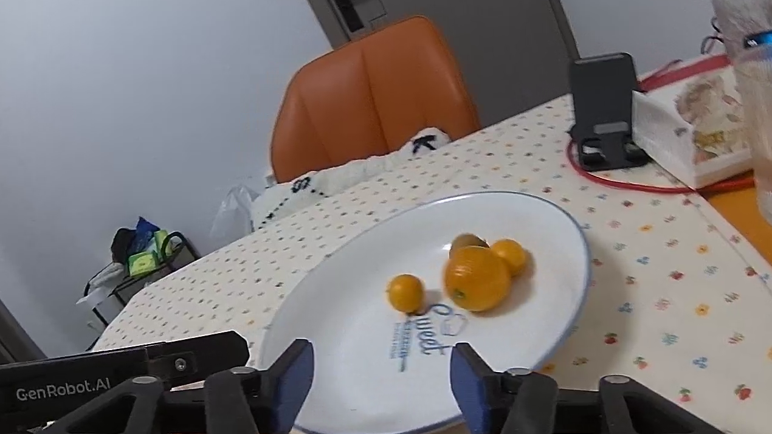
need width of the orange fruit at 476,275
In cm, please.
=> Just about 3.9 cm.
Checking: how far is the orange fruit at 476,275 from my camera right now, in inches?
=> That's 10.0 in.
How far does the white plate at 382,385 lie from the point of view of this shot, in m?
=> It's about 0.255 m away.
